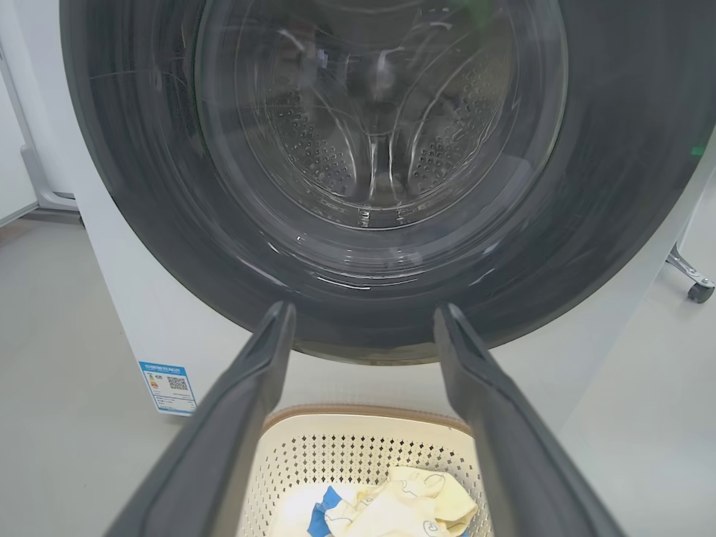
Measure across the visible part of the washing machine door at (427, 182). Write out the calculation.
Actual size ~ 45.9 cm
Edges: (103, 182), (688, 182)
Size in the image = 688 - 103 = 585 px
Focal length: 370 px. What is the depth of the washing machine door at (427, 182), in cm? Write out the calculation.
Depth = focal length * actual size / size in the image = 370 * 45.9 / 585 = 29.0 cm
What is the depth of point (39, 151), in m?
0.983
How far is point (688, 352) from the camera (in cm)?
76.5
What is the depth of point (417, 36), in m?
0.295
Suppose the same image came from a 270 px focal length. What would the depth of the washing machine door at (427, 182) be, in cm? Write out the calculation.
Depth = focal length * actual size / size in the image = 270 * 45.9 / 585 = 21.2 cm
